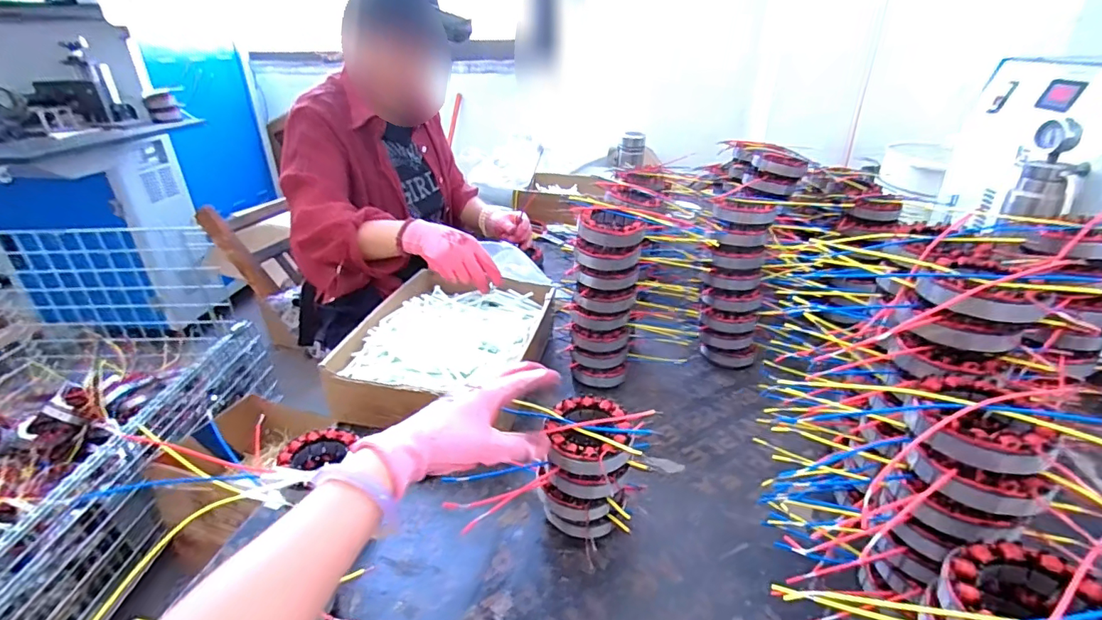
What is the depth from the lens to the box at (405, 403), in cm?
74.1
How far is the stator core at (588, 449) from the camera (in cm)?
48.7
